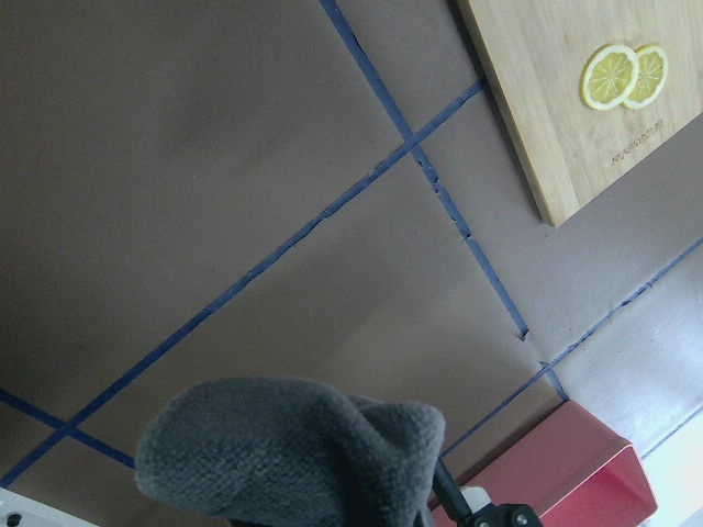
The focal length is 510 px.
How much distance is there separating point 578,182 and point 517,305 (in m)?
0.16

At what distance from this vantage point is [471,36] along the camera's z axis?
41.9cm

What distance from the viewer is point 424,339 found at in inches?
22.28

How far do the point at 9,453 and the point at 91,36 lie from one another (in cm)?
35.1

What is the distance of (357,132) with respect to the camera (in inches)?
16.74

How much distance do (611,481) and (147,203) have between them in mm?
830

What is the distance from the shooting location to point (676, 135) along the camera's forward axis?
567 mm

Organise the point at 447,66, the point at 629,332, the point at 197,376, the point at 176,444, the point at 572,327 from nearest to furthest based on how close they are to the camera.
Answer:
the point at 176,444 → the point at 447,66 → the point at 197,376 → the point at 572,327 → the point at 629,332

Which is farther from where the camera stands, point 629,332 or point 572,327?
point 629,332

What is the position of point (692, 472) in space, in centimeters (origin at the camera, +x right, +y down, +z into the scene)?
(68.5, 41.5, 102.0)

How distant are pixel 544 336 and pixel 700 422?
1.712ft

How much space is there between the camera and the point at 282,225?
43.8 cm

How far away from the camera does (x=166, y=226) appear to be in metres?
0.40

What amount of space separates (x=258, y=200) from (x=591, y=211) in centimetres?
37.7

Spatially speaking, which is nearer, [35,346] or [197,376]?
[35,346]

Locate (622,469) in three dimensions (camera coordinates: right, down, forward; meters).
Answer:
(0.412, 0.310, 0.777)

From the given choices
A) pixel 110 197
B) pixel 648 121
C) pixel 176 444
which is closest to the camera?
pixel 176 444

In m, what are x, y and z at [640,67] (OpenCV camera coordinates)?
(0.273, -0.189, 0.482)

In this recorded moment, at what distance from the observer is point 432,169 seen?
1.538 feet

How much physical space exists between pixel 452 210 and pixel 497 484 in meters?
0.42

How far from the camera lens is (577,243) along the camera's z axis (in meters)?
0.59

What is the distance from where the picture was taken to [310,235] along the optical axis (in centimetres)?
45.2

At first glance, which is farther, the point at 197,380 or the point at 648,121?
the point at 648,121
